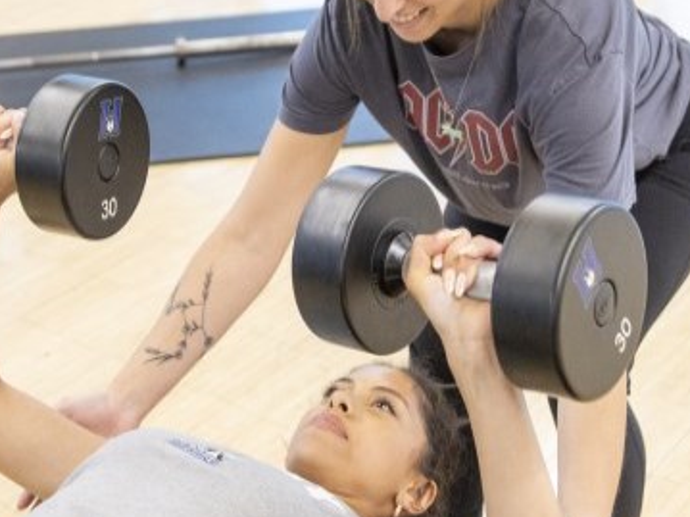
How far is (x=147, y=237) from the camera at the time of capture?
3.14 meters

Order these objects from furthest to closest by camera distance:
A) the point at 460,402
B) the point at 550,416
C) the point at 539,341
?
the point at 550,416, the point at 460,402, the point at 539,341

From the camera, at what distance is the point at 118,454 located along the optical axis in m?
1.51

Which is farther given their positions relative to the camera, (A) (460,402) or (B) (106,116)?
(A) (460,402)

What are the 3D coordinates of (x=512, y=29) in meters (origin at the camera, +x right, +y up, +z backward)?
(0.16, 0.22, -1.46)

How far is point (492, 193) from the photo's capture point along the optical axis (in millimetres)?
1636

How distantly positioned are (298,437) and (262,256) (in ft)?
0.78

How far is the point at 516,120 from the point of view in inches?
59.0

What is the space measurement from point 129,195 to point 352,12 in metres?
0.30

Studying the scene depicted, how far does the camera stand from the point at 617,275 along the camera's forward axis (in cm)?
124

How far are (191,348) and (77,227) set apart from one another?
0.81 ft

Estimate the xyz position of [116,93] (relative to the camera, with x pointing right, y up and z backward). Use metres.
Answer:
(-0.23, 0.16, -1.53)

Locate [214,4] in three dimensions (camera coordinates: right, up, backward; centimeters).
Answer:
(-39, 75, -451)

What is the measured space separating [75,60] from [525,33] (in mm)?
2617

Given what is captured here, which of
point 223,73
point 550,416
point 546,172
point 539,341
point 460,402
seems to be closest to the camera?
point 539,341

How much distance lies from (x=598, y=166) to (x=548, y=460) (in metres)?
0.91

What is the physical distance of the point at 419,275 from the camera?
1308 millimetres

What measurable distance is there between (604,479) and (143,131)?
0.59 meters

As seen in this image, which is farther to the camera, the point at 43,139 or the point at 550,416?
the point at 550,416

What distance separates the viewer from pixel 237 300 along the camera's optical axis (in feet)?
5.73

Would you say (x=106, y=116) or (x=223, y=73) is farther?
(x=223, y=73)

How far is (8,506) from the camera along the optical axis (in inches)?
90.9

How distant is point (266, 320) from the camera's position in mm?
2812
